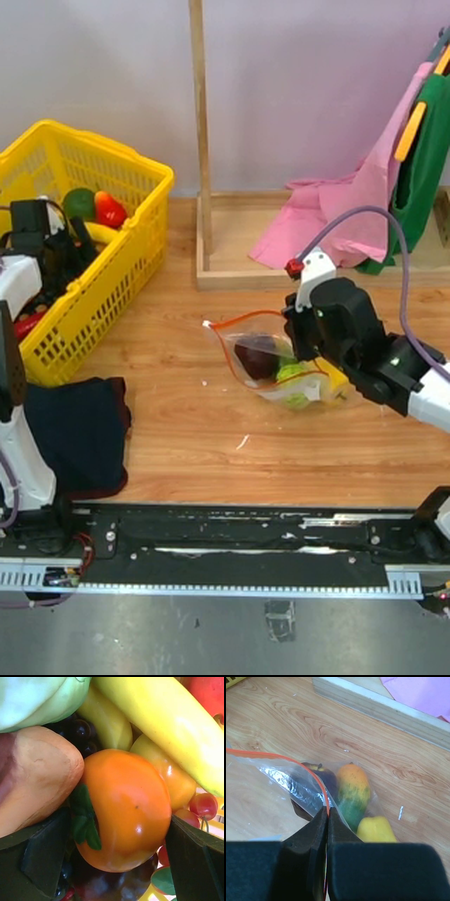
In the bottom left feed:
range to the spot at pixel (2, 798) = 4 inches
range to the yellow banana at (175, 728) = 4 inches
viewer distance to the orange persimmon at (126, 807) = 4 inches
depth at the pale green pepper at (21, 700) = 3 inches
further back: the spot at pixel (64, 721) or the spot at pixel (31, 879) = The spot at pixel (64, 721)
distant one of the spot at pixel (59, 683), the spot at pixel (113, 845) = The spot at pixel (113, 845)
